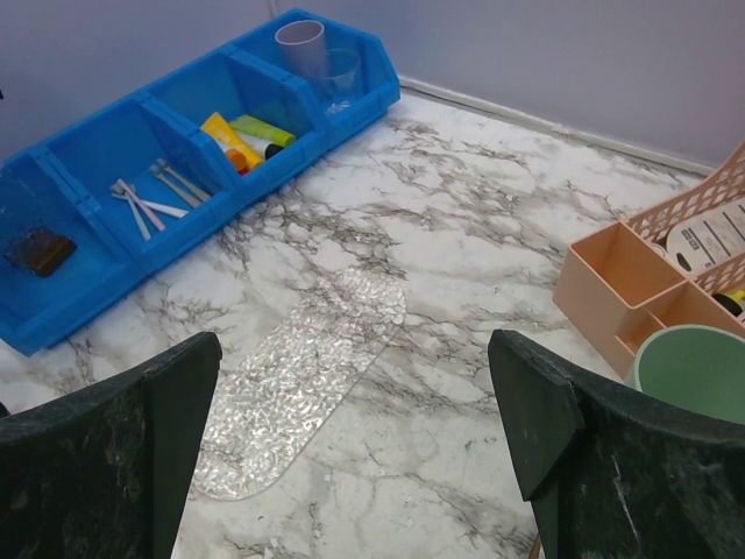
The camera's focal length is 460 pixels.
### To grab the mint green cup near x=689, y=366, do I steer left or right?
Right, no doubt.

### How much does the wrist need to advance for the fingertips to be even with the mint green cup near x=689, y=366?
7.2 cm along the approach axis.

